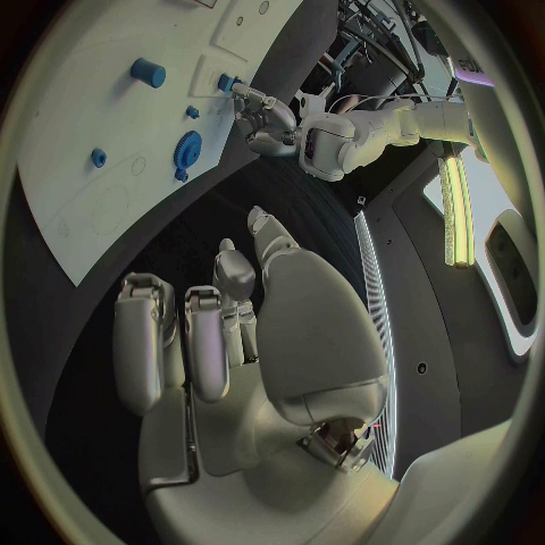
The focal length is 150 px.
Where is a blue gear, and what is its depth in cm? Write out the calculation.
Pixel: (187, 149)
Endpoints: (183, 170), (193, 130)
Size in pixels = √((193 − 183)² + (170 − 130)²) = 41 px
Physical size ≈ 5.8 cm
Depth = focal length × physical size ÷ size in pixels = 150 × 5.8 ÷ 41 = 21.2 cm
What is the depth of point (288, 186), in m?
1.445
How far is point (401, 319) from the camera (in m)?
1.068
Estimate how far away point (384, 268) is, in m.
1.506
